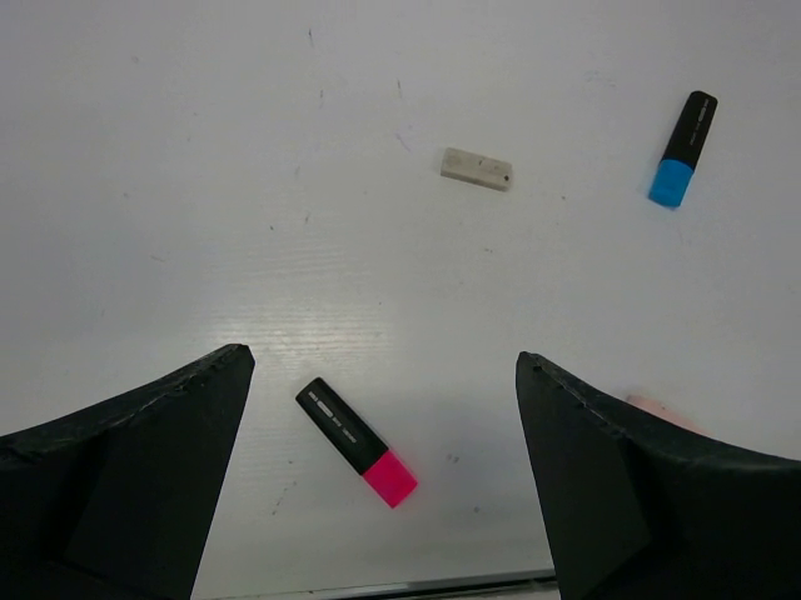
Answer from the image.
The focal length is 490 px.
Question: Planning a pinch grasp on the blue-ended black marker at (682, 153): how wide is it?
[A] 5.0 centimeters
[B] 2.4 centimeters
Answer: B

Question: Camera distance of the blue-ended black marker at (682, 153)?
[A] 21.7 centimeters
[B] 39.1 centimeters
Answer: B

